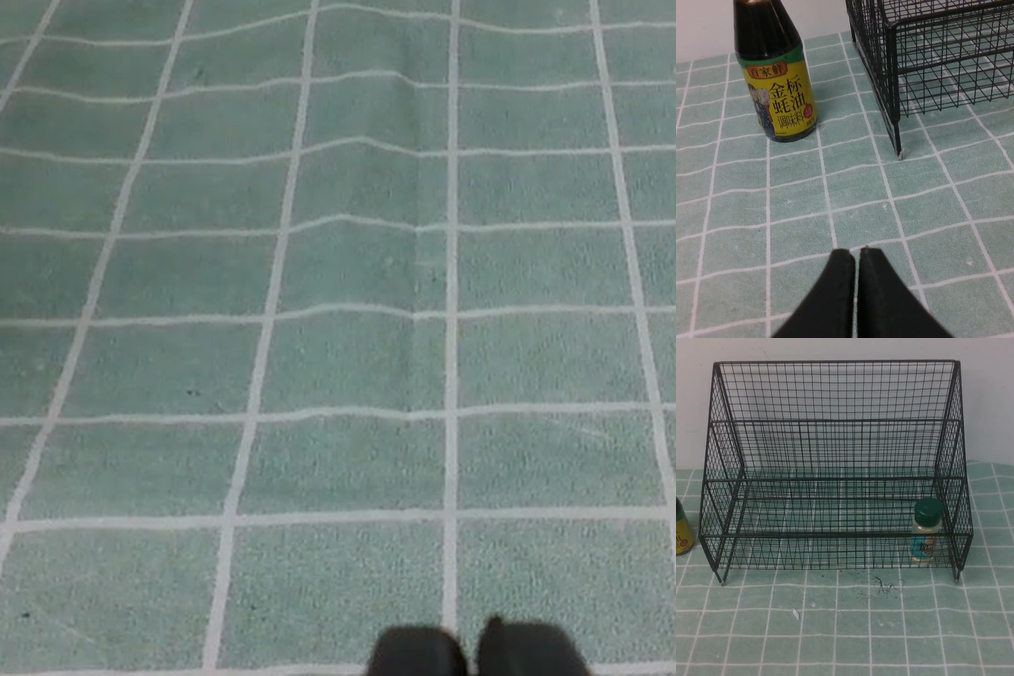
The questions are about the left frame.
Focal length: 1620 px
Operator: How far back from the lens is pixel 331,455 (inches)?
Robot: 14.9
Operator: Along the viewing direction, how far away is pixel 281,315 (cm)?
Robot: 42.5
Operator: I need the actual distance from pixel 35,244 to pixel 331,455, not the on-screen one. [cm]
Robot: 13.0
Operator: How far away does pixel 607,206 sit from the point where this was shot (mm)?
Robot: 456
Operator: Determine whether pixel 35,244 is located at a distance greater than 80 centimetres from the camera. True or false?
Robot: False
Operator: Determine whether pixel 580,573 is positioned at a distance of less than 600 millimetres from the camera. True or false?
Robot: True
